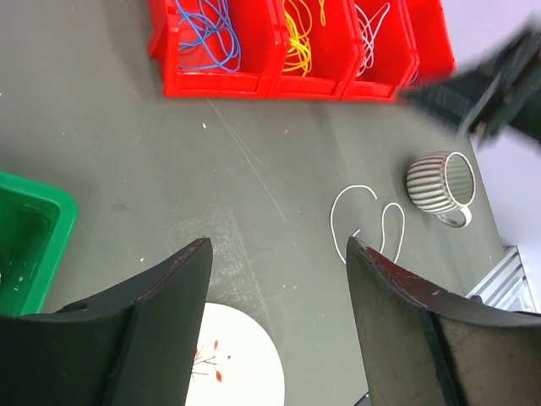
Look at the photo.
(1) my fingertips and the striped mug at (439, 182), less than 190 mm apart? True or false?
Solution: false
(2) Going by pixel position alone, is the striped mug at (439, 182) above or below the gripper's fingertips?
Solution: above
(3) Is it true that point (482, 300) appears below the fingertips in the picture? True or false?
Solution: true
